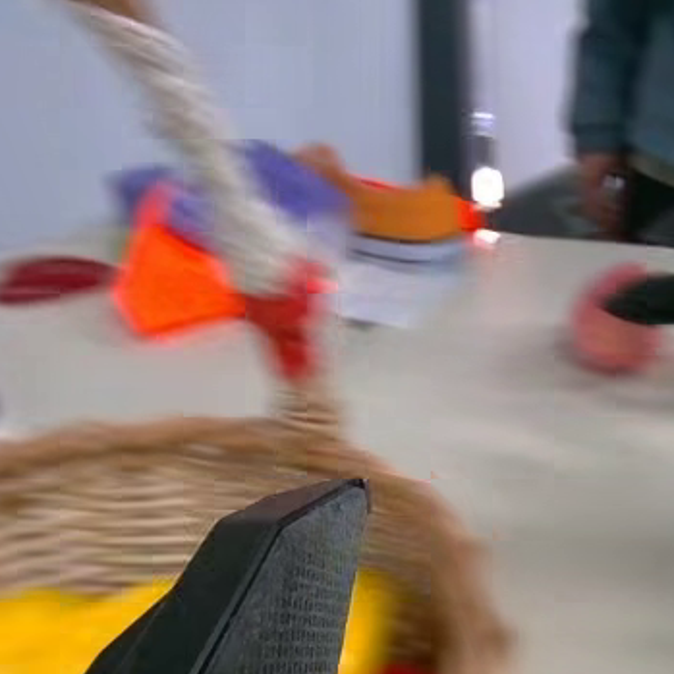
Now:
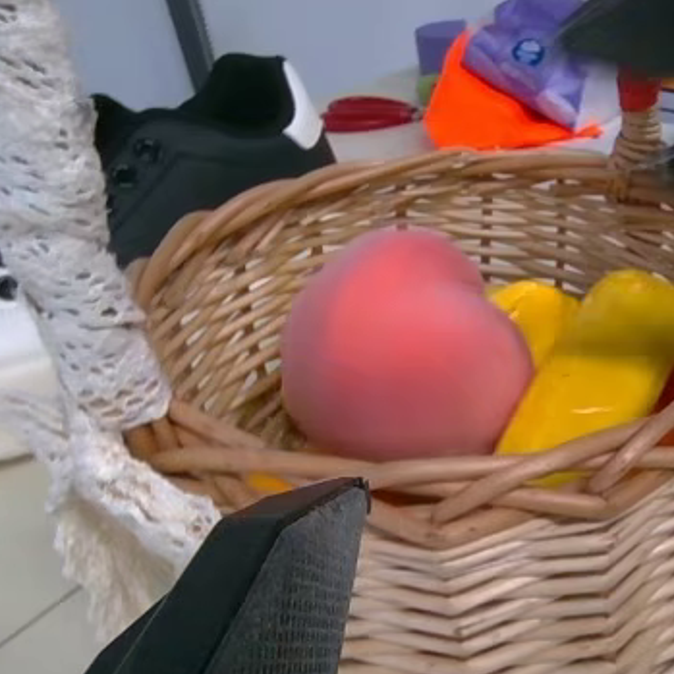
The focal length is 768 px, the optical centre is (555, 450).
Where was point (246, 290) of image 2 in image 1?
out of view
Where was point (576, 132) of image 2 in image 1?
hidden
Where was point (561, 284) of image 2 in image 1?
hidden
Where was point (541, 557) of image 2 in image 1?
out of view
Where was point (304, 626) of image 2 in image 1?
on the gripper
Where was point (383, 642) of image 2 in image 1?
out of view
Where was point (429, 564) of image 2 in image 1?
out of view
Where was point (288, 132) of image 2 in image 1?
out of view
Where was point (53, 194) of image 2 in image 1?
out of view
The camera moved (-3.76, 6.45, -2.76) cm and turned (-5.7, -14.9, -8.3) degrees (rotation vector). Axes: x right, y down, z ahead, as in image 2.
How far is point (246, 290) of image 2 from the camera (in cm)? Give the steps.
Match in image 1: out of view, so can't triangulate
Estimated depth ≈ 26.6 cm
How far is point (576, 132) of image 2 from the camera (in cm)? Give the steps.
Match in image 1: hidden, so can't triangulate
Estimated depth ≈ 63.4 cm
